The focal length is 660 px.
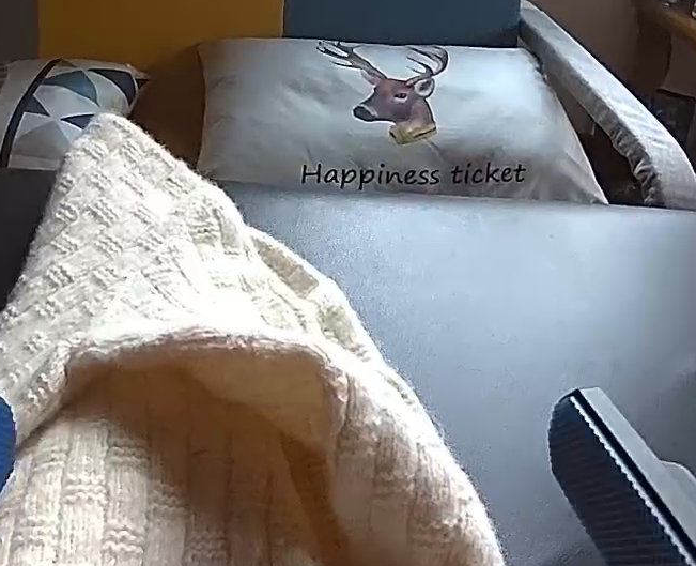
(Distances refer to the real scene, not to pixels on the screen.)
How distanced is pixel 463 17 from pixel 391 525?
89.0 cm

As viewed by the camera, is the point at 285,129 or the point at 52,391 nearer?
the point at 52,391

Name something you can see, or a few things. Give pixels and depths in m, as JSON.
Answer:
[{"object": "deer cushion", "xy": [390, 107], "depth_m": 0.798}, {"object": "black table", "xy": [667, 301], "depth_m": 0.456}]

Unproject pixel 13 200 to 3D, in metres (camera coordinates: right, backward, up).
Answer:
(-0.256, -0.457, 0.058)

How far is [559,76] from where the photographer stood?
859mm

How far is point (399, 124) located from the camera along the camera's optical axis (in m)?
0.790

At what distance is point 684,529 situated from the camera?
76 millimetres

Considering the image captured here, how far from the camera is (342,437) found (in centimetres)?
22.0

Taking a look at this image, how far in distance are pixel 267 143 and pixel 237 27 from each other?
26.5 cm

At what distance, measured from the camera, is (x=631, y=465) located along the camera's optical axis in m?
0.090

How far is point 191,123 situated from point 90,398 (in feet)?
2.406

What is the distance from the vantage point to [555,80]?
88.3cm

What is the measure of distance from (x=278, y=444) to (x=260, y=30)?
2.632 ft

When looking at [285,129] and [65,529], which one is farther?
[285,129]

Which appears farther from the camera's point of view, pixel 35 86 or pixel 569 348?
pixel 35 86

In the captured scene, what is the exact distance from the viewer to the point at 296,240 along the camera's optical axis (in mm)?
462

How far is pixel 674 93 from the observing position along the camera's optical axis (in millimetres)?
1261

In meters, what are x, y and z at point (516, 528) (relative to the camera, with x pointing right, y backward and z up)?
(0.085, -0.307, -0.124)
